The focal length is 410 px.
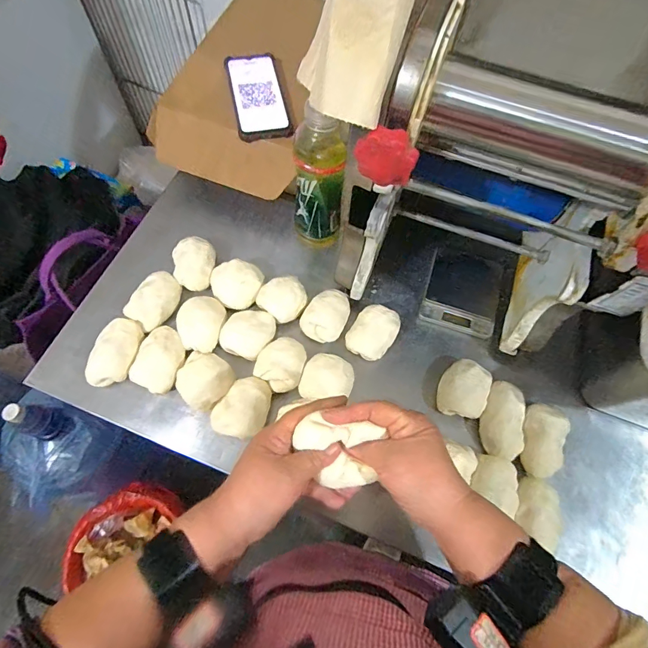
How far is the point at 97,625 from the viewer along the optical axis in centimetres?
27.2

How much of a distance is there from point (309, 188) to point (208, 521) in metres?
0.399

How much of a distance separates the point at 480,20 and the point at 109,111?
3.725 feet

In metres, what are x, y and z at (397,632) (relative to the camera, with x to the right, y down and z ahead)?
(0.056, 0.237, 0.315)

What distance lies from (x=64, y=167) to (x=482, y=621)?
1135mm

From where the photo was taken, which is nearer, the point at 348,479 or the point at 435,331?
the point at 348,479

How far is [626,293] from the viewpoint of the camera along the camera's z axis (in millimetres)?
377

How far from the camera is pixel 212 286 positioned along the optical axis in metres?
0.578

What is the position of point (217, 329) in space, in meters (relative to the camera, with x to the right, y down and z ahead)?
(-0.141, 0.007, 0.539)

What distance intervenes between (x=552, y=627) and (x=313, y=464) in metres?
0.190

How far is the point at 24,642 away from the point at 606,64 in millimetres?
601

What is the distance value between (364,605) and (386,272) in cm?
41.3

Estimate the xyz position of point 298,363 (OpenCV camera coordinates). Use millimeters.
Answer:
(-32, 50, 519)

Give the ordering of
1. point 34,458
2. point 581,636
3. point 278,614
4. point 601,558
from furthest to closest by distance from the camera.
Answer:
point 34,458, point 601,558, point 278,614, point 581,636

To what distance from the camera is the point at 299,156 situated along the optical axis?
0.495m

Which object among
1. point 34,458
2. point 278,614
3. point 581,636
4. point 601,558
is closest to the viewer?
point 581,636

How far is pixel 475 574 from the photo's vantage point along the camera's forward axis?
283 millimetres

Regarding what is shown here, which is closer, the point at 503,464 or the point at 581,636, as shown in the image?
the point at 581,636

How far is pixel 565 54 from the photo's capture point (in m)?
0.346

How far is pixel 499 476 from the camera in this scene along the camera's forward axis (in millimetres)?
484

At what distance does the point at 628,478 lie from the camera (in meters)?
0.519

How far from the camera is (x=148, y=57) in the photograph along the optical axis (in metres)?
1.017

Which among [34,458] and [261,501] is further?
[34,458]
